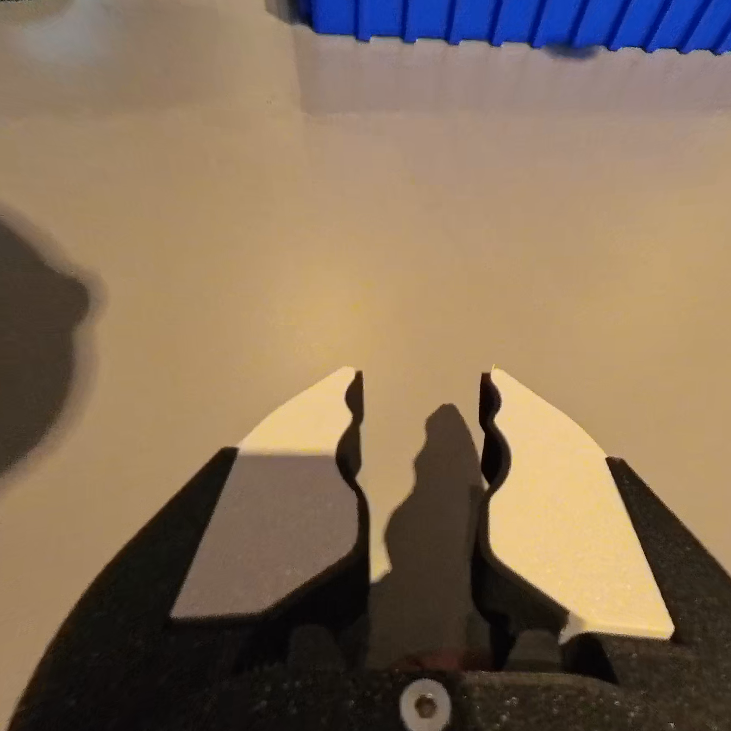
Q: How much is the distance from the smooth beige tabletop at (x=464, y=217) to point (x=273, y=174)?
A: Measured point to point, the smooth beige tabletop at (x=464, y=217) and point (x=273, y=174) are 104 mm apart.
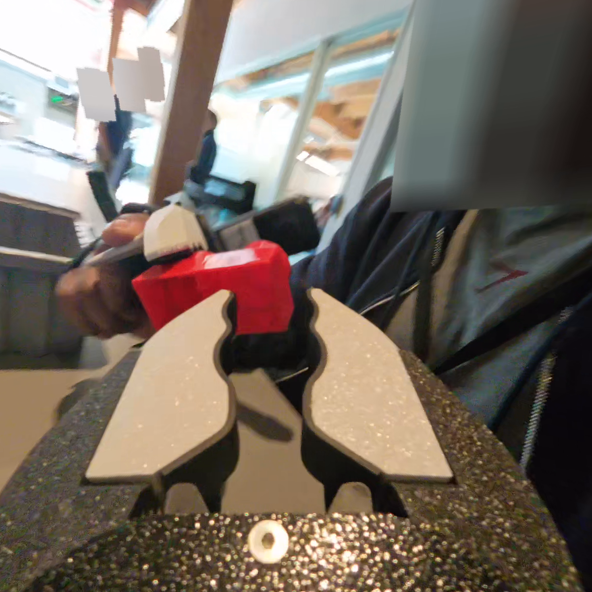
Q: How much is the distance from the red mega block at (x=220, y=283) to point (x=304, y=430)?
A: Measured point to point, the red mega block at (x=220, y=283) and point (x=304, y=430) are 78 mm apart.
